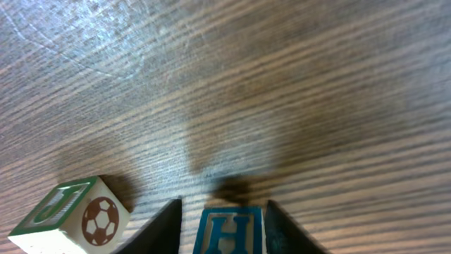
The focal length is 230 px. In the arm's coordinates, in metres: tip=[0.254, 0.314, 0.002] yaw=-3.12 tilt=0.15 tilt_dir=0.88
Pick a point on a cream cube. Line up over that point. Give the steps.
Cream cube: at (75, 223)
Going straight down, the gripper lands at: (226, 185)
Error right in the image ≈ -0.061 m
Error up in the image ≈ -0.006 m
Image right, in the arm's axes = (cos(yaw), sin(yaw)) = (cos(-3.12), sin(-3.12)) = (-1.000, -0.022)
Image up, in the arm's axes = (-sin(yaw), cos(yaw)) = (0.022, -1.000)
Move = error right × image right + error up × image up = -0.061 × (-1.000, -0.022) + (-0.006) × (0.022, -1.000) = (0.061, 0.007) m
Goal = tip + move = (0.254, 0.314) + (0.061, 0.007) = (0.315, 0.321) m
Distance to move = √(0.061² + 0.007²) = 0.061 m
Lined up to begin with (within 0.02 m)? 0.061 ≥ 0.02, so no
